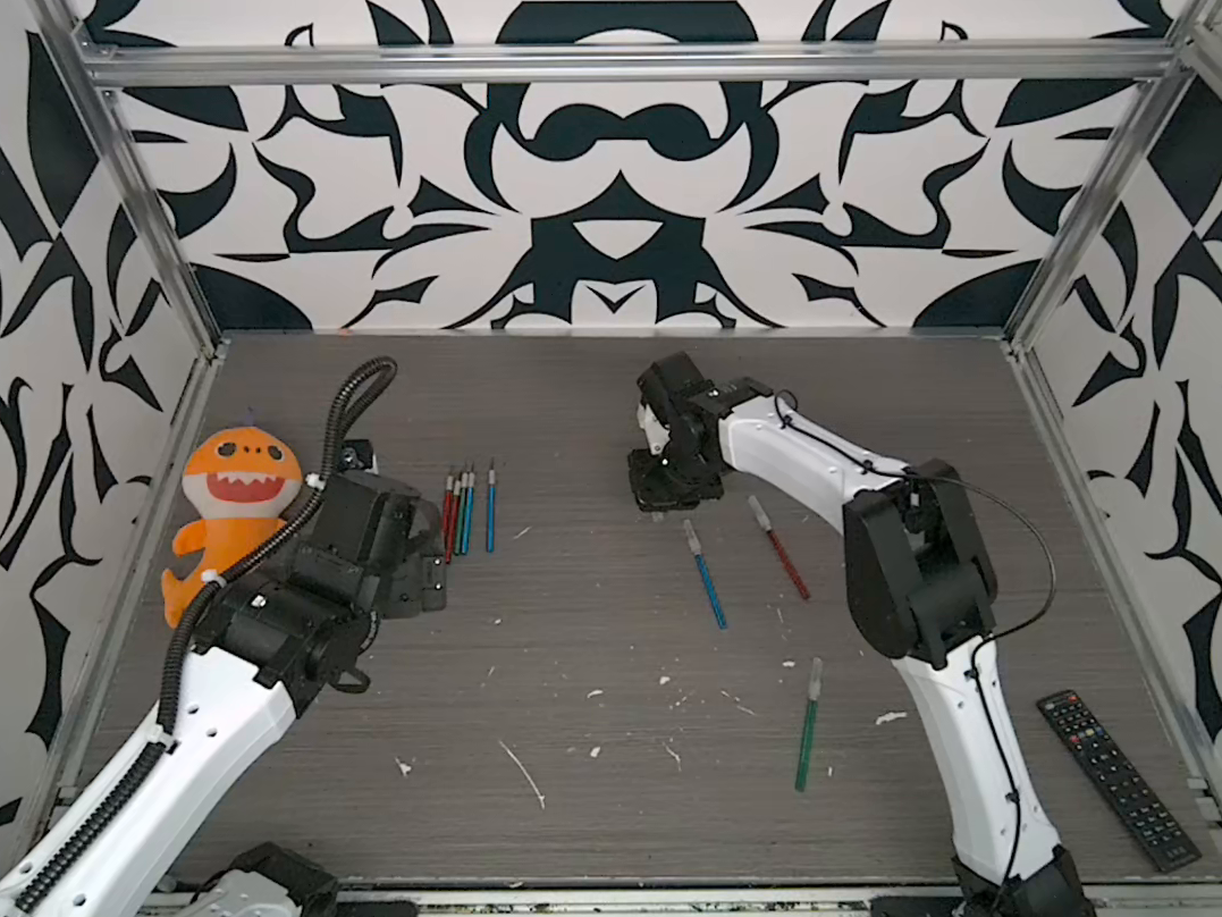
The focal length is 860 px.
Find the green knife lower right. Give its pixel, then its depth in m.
(815, 687), 0.902 m
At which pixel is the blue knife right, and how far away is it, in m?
(711, 592), 0.986 m
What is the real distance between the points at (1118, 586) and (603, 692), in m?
0.65
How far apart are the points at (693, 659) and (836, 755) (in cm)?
16.9
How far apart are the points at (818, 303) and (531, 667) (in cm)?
66.0
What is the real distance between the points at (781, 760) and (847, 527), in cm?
35.0
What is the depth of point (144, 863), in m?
0.43
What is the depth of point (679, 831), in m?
0.83
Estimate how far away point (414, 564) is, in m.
0.71
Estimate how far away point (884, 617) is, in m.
0.63
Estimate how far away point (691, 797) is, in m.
0.84
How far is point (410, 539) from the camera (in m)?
0.60
